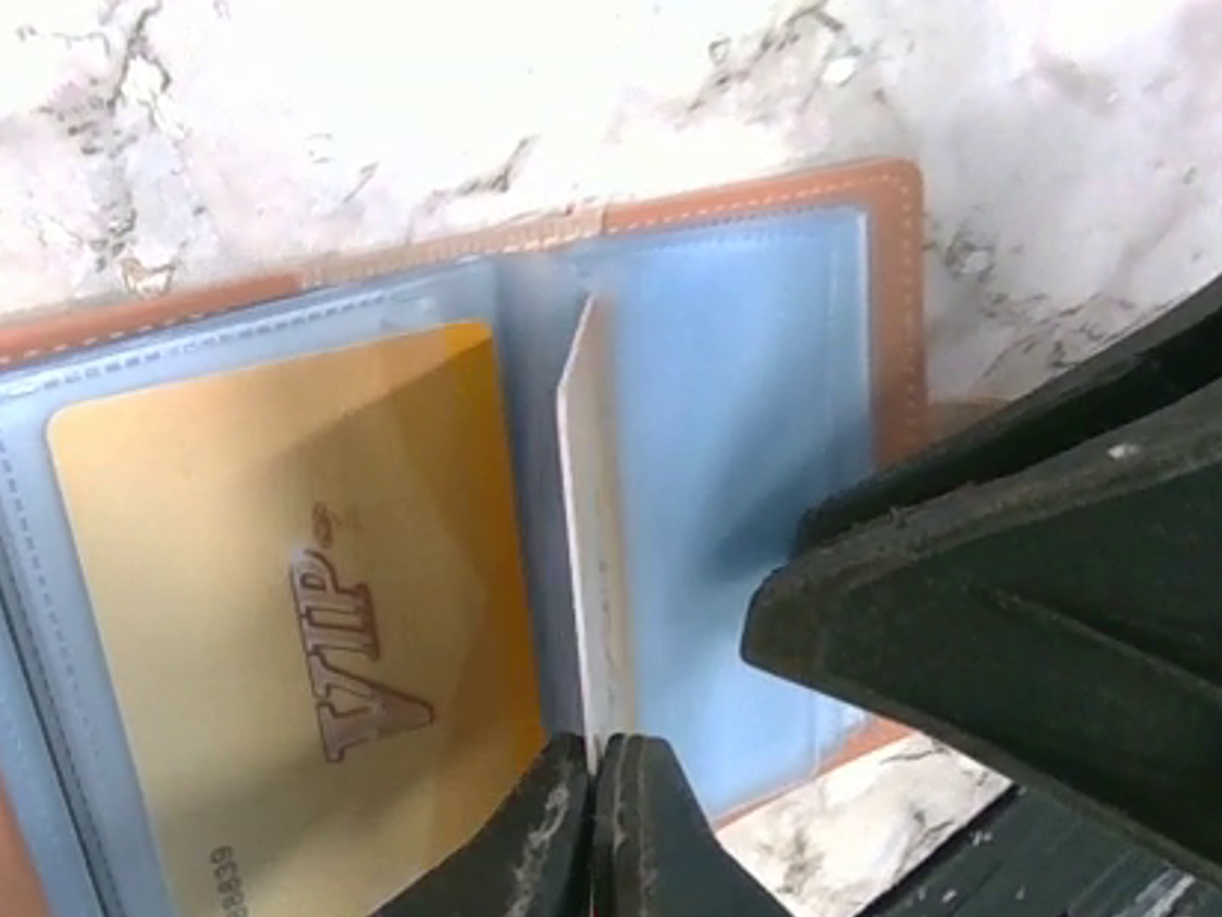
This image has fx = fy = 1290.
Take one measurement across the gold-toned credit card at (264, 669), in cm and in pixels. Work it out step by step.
Actual size ≈ 5.3 cm
Edges: (120, 701), (526, 613)
Size in pixels = √((526 - 120)² + (701 - 613)²) = 415 px
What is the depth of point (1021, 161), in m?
0.22
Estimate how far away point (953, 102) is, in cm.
20.8
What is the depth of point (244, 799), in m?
0.16
